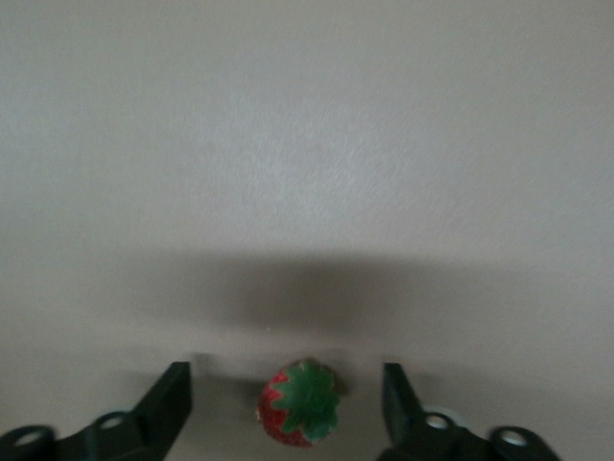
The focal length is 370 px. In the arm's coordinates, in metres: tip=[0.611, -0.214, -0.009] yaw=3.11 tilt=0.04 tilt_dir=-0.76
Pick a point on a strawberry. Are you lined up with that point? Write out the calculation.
Strawberry: pixel (299, 400)
Spot straight below the gripper: (286, 375)
Gap right in the image ≈ 0.007 m
Gap up in the image ≈ 0.001 m
Image right, in the arm's axes = (cos(yaw), sin(yaw)) = (cos(3.11), sin(3.11)) = (-1.000, 0.032)
Image up, in the arm's axes = (-sin(yaw), cos(yaw)) = (-0.032, -1.000)
Move = gap right × image right + gap up × image up = 0.007 × (-1.000, 0.032) + 0.001 × (-0.032, -1.000) = (-0.007, -0.001) m
New position = tip + move = (0.611, -0.214) + (-0.007, -0.001) = (0.604, -0.215) m
Distance to move = √((-0.007)² + (-0.001)²) = 0.007 m
Lined up (within 0.02 m)? 0.007 < 0.02, so yes
